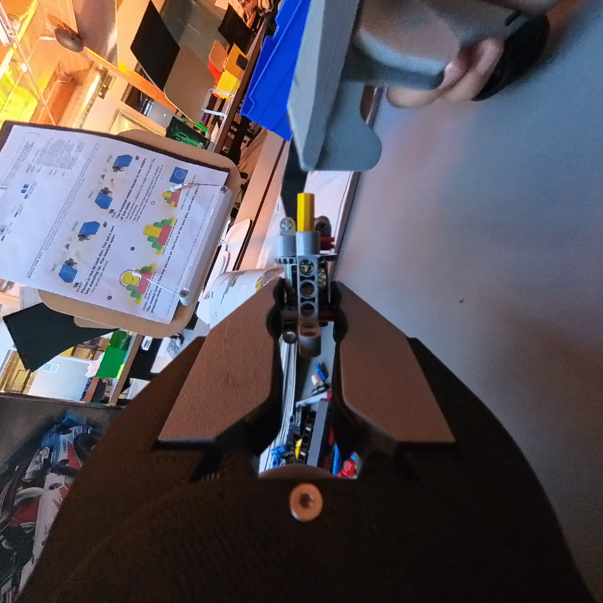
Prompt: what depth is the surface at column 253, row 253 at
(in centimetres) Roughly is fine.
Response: About 48 cm.

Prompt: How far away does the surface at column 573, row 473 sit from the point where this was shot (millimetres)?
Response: About 93 mm.

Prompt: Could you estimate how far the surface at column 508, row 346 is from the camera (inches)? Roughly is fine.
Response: About 5 in.

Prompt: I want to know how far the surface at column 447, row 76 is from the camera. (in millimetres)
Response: About 149 mm.

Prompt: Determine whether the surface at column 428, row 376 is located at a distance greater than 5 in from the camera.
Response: No.

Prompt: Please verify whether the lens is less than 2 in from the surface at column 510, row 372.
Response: No.

